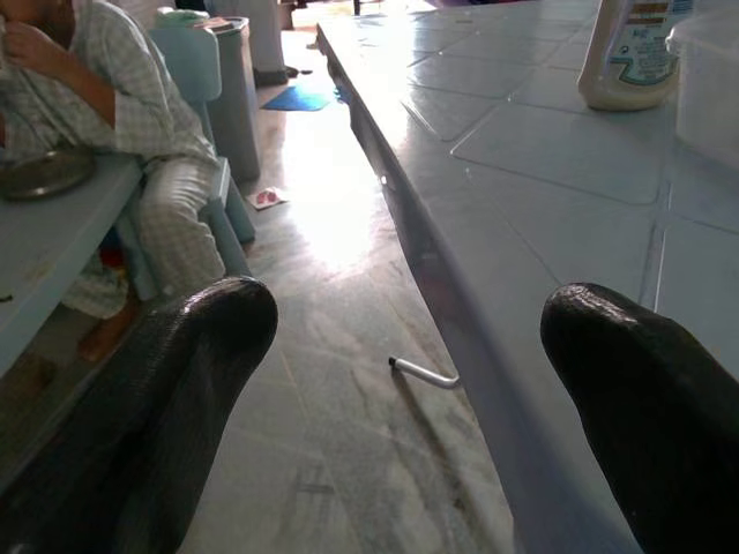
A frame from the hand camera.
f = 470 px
For this image, determine the depth of pixel [691, 398].
Answer:
approximately 6.2 centimeters
Please tell me the depth of pixel [591, 405] as seen from the camera.
Answer:
approximately 8.3 centimeters
Give the depth of pixel [132, 164] relative to the camera.
Answer:
approximately 93.5 centimeters
how far away is pixel [480, 84] from the camera in this shot
Answer:
approximately 38.1 centimeters
Camera-to-pixel [233, 516] range?
Answer:
approximately 82.7 centimeters
Camera distance of pixel [713, 380]?
Answer:
approximately 6.3 centimeters
Is pixel [535, 270] less than 40 centimeters away from where the picture was taken? Return a boolean.
Answer:
true
